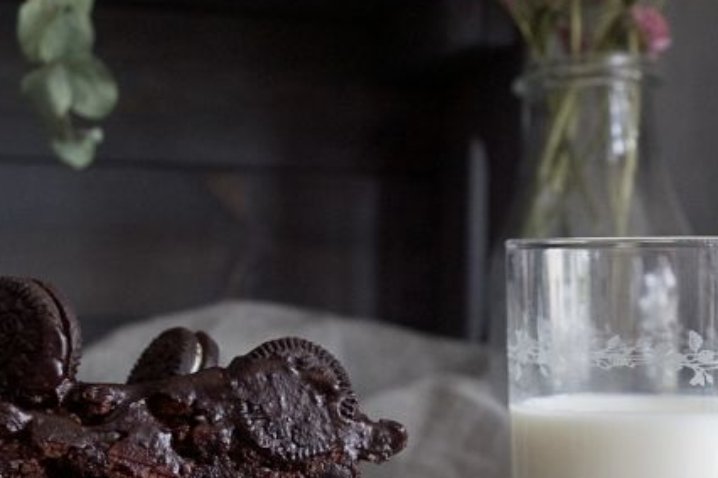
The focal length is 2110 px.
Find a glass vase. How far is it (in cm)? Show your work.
Pixel: (582, 169)
Edge pixels: (494, 391), (629, 54)
Size in the image = sqrt((629 - 494)**2 + (391 - 54)**2) = 363 px
Real size ~ 11.5 cm
Depth = focal length * real size / size in the image = 2110 * 11.5 / 363 = 66.8 cm
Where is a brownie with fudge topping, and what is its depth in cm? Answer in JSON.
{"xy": [112, 445], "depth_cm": 44.3}
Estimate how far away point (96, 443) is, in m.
0.441
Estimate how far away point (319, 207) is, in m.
0.781
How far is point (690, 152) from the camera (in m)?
0.794
